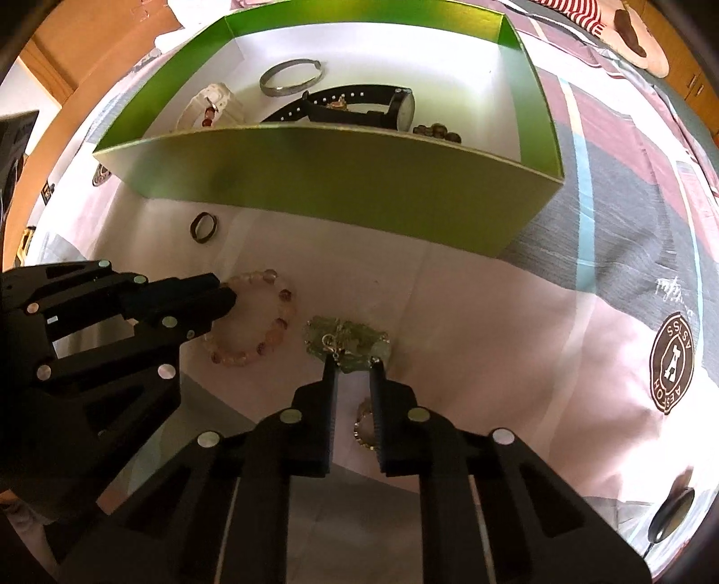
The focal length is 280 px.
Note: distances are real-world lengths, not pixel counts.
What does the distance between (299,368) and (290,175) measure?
0.300ft

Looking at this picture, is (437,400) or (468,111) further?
(468,111)

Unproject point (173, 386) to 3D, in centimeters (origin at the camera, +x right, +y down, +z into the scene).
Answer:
(-6.2, 3.2, 7.5)

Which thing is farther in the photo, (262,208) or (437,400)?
(262,208)

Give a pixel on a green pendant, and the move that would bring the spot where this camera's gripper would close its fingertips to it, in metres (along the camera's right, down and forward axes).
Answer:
[346,341], offset (-0.005, -0.015, -0.010)

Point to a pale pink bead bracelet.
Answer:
(258, 321)

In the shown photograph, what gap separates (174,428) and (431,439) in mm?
154

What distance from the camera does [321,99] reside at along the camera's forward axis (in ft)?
0.526

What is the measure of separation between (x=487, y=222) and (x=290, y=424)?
10.8 cm

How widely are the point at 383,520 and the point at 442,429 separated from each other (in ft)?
0.285

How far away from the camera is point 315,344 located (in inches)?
4.87

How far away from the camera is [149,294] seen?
106 millimetres

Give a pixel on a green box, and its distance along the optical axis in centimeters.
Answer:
(341,179), 10.8 centimeters

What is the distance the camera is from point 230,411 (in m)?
0.130

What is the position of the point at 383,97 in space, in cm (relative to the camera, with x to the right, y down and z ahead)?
(2.0, -13.7, 15.8)

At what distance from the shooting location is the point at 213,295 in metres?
0.128

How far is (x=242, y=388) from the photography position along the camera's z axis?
0.132 meters

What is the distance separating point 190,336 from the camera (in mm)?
109

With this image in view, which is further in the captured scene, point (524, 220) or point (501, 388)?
point (501, 388)

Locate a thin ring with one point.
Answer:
[203, 227]

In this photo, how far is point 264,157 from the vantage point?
102 mm
